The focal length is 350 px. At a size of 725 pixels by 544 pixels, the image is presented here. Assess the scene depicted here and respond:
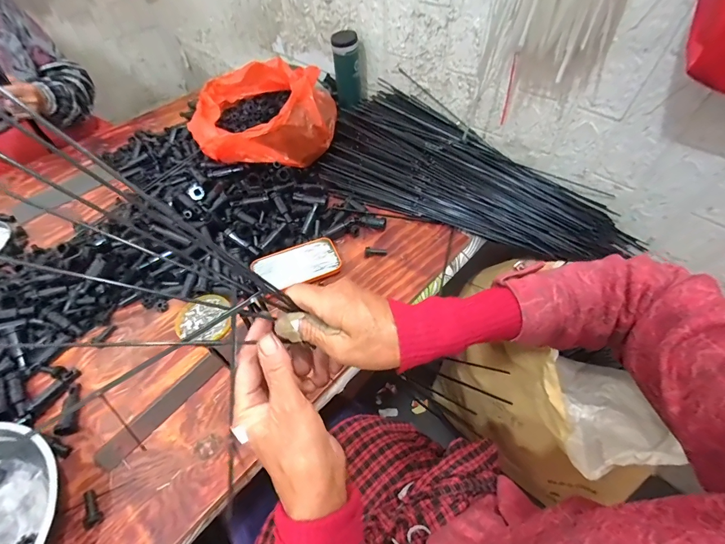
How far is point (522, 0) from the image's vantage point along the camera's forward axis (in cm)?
48.5

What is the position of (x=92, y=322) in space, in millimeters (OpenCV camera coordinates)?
(-425, 79, 547)

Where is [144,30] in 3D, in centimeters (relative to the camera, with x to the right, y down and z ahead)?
(-96.4, -106.6, 153.8)

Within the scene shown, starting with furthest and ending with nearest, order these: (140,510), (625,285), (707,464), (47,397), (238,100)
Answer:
(238,100)
(47,397)
(140,510)
(625,285)
(707,464)

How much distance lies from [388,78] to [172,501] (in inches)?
34.88

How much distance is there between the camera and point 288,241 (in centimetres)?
61.8

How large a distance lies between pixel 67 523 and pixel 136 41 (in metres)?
1.857

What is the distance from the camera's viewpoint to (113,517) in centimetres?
40.2

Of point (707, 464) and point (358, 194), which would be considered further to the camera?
point (358, 194)

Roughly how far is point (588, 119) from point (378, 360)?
59.2 cm

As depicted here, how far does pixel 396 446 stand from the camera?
55.7 cm

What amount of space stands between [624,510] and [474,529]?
248 mm

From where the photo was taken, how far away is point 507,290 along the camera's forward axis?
0.303 meters

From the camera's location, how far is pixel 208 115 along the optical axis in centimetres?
70.8

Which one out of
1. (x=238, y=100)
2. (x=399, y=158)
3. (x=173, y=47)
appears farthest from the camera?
(x=173, y=47)

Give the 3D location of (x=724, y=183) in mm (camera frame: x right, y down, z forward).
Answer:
(546, -134, 524)

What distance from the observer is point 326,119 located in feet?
2.437

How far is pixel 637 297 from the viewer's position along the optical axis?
283 mm

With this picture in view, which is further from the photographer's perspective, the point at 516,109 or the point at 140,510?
the point at 516,109

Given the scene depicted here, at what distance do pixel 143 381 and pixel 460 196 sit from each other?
0.611 m

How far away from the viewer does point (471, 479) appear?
1.628 ft

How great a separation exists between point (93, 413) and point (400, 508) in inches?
17.41

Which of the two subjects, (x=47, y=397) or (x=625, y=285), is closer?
(x=625, y=285)
